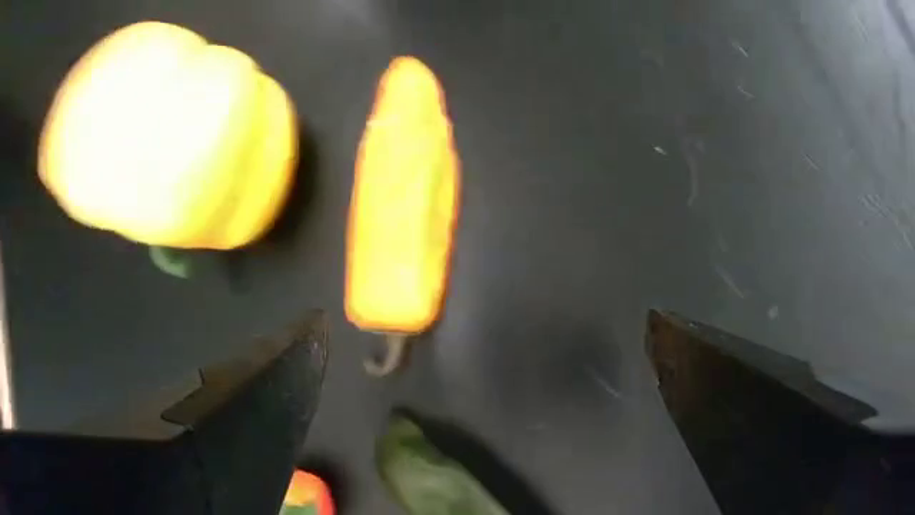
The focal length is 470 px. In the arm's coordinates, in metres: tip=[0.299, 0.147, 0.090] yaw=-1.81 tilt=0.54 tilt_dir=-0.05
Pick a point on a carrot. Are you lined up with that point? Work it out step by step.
Carrot: pixel (403, 193)
Spot straight below the gripper: (503, 333)
Offset right in the picture ≈ -0.039 m
Offset up in the picture ≈ 0.055 m
Picture right, in the arm's axes = (cos(yaw), sin(yaw)) = (cos(-1.81), sin(-1.81)) = (-0.237, -0.972)
Picture up, in the arm's axes = (-sin(yaw), cos(yaw)) = (0.972, -0.237)
Move = offset right * picture right + offset up * picture up = -0.039 * (-0.237, -0.972) + 0.055 * (0.972, -0.237) = (0.063, 0.025) m
Goal = tip + move = (0.299, 0.147) + (0.063, 0.025) = (0.362, 0.172) m
Distance to move = sqrt(0.063^2 + 0.025^2) = 0.068 m
Lined up (within 0.02 m)? 0.068 >= 0.02, so no
